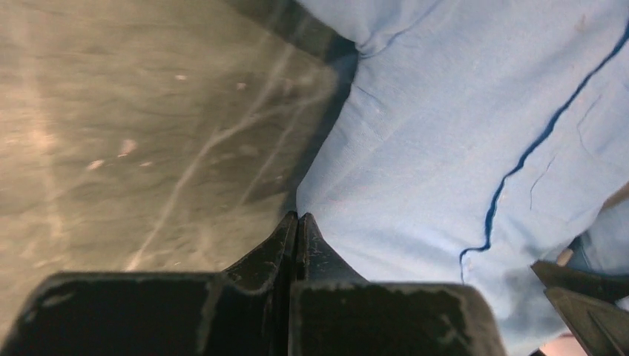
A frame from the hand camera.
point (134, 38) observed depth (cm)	10.5
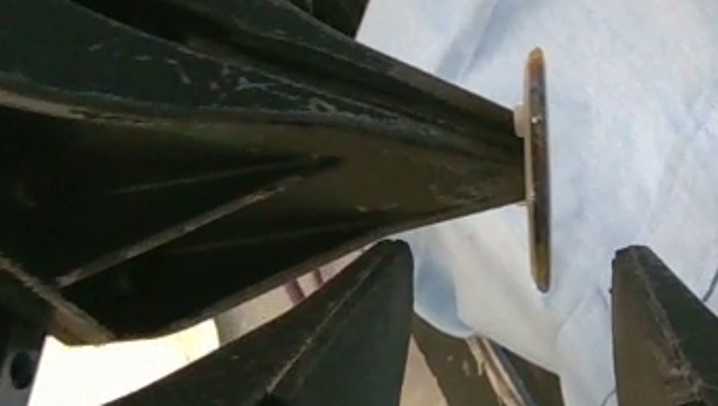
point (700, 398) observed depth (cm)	7.7
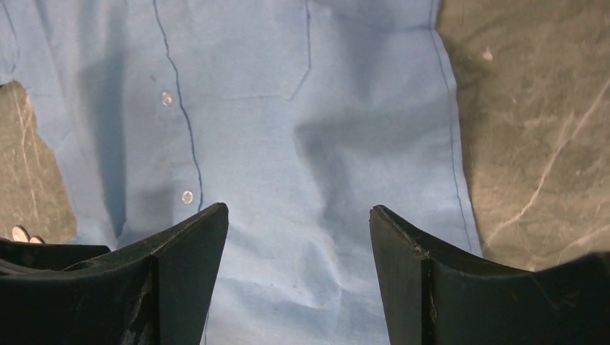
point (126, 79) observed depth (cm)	26.4
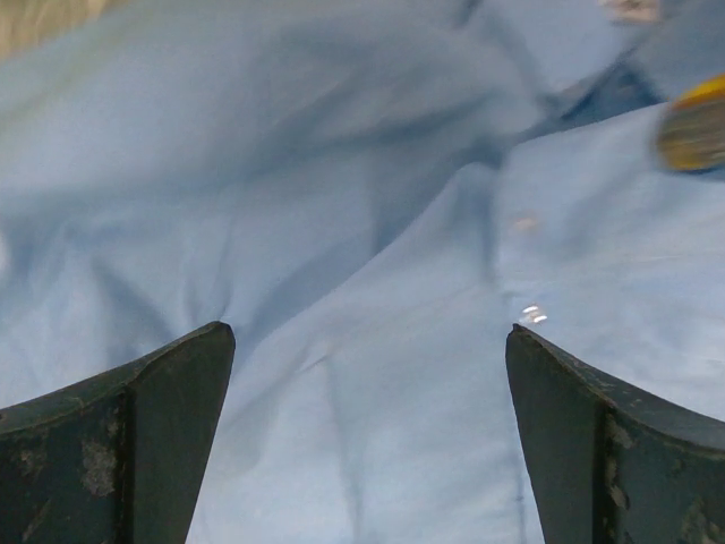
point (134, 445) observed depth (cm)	9.3
